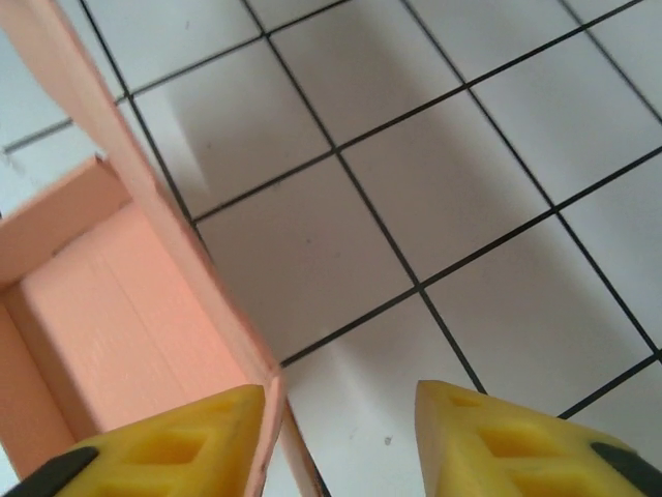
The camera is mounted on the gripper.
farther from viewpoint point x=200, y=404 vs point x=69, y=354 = Point x=69, y=354.
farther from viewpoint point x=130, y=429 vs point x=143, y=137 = Point x=143, y=137.
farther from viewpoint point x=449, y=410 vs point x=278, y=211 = Point x=278, y=211.
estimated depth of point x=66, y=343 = 0.227 meters.
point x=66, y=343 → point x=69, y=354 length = 0.007 meters.
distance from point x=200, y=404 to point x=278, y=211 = 0.178 meters.
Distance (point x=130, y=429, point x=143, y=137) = 0.233 meters.
